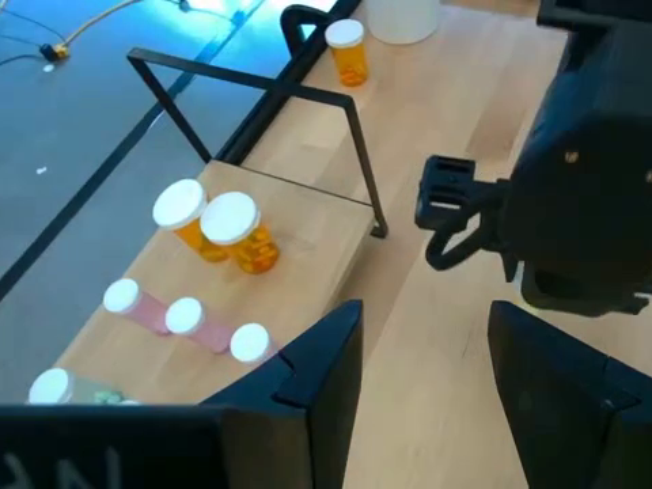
With y measured upward from the image's bottom edge, which of the white cap at (230,218) or the pink bottle at (128,300) comes first when sorting by y descending?
the white cap
Suppose the picture is shown in a mirror. Does the pink bottle at (128,300) then appear on the left?
no
If the arm is centered on the white cap at (230,218) and needs to be centered on the pink bottle at (128,300), does it move right or left in the camera view?
left
Cropping slivers off the image's lower edge, which object is lost sooner, the pink bottle at (128,300) or the white cap at (230,218)?
the pink bottle
